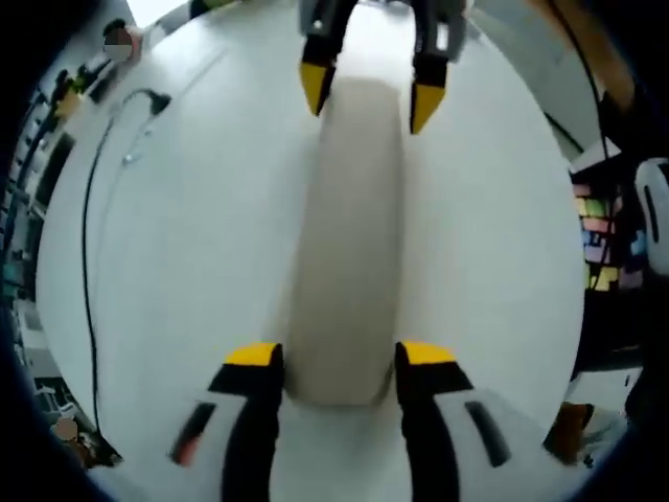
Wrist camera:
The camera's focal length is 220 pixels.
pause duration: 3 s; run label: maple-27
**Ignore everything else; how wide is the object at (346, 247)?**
Maybe 5.4cm.

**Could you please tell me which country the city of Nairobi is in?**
Kenya

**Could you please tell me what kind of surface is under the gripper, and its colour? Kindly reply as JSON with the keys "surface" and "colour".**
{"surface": "table", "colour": "white"}

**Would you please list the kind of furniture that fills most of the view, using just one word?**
Table

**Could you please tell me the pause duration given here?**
3 seconds

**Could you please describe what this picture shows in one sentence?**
A wide-angle view shows two grippers with yellow-tipped black fingers at either end of a long, plain greyish block, with a cluttered room in the background.

